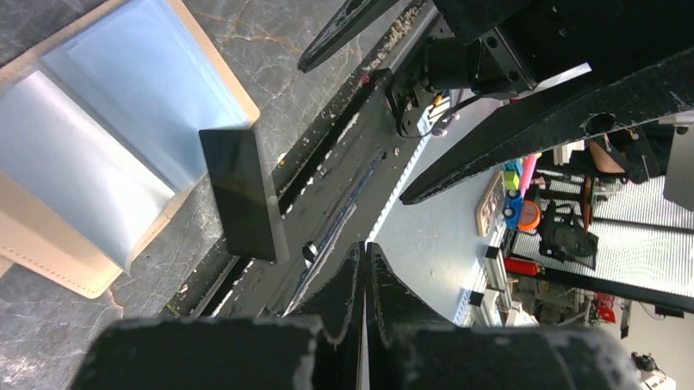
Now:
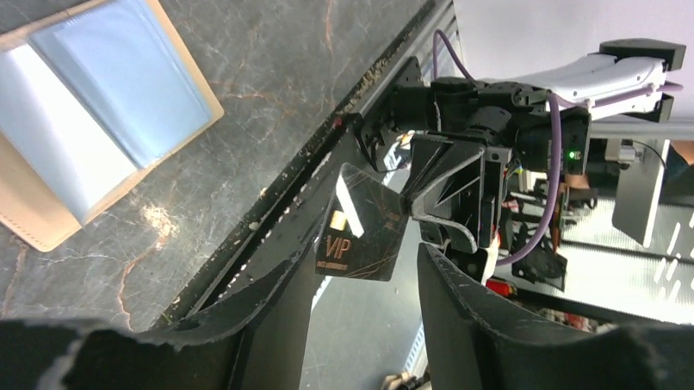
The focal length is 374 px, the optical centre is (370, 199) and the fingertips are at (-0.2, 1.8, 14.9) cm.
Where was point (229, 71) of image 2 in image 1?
[233, 4]
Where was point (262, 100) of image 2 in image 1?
[275, 45]
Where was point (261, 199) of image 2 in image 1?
[279, 167]
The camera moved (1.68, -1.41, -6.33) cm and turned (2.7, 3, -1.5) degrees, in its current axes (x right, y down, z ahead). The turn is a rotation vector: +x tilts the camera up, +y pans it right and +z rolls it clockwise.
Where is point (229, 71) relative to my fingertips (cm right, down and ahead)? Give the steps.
Same point in image 1: (233, 4)
Lens distortion: small
With the camera's turn undone = (233, 4) rotated by (-2.7, -3, 1.5) degrees = (219, 19)
Disparity in y = 19 - 71 = -52 px
Pixels from centre = 19 - 199 = -180 px
Depth = (focal length * move down - pixels from centre * move ahead) / disparity = (374 * (-1.41) - (-180) * (-6.33)) / (-52) = (-527.34 - 1139.4) / (-52) = -1666.74 / (-52) = 32.1 cm
Right of the camera: about -12.2 cm
Down from the camera: about -11.1 cm
Offset = (right, down, depth) - fingertips = (-12.2, -11.1, 32.1) - (-0.2, 1.8, 14.9) = (-12.0, -12.9, 17.2) cm
Would closing now pinch that exact spot? no
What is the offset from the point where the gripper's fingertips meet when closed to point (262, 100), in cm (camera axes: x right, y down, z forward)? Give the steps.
Same point in image 1: (275, 45)
Lens distortion: small
With the camera's turn undone = (275, 45) rotated by (-2.7, -3, 1.5) degrees = (260, 61)
Disparity in y = 61 - 100 = -39 px
Pixels from centre = 61 - 199 = -138 px
Depth = (focal length * move down - pixels from centre * move ahead) / disparity = (374 * (-1.41) - (-138) * (-6.33)) / (-39) = (-527.34 - 873.54) / (-39) = -1400.88 / (-39) = 35.9 cm
Right of the camera = (x - centre x) * depth / focal length = (262 - 370) * 35.9 / 374 = -10.4 cm
Down from the camera = (y - centre y) * depth / focal length = (100 - 199) * 35.9 / 374 = -9.5 cm
Offset = (right, down, depth) - fingertips = (-10.4, -9.5, 35.9) - (-0.2, 1.8, 14.9) = (-10.2, -11.3, 21.0) cm
Would closing now pinch that exact spot? no
